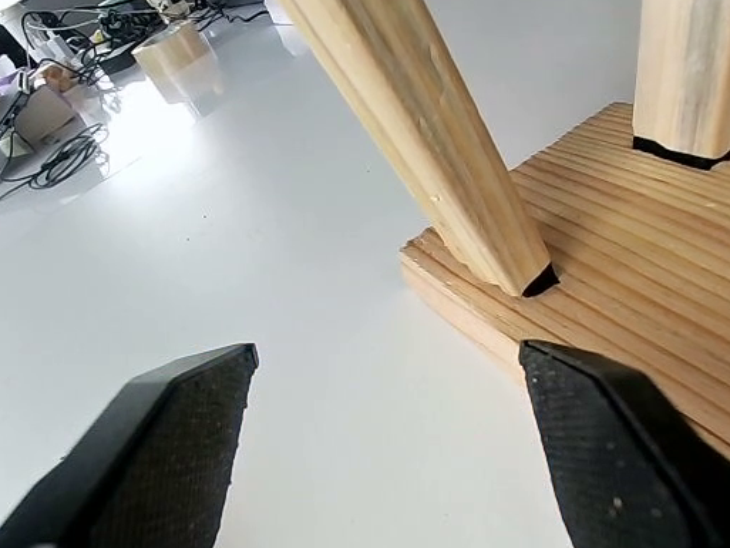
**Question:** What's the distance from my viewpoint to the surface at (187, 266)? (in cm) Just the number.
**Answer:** 31.2

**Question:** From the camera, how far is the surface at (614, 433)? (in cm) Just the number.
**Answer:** 6.0

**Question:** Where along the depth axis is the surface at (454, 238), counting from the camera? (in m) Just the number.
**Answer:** 0.150

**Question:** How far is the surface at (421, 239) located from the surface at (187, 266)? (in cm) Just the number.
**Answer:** 19.0

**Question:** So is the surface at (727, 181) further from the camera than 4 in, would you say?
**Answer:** yes

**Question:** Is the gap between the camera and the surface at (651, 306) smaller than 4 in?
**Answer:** no

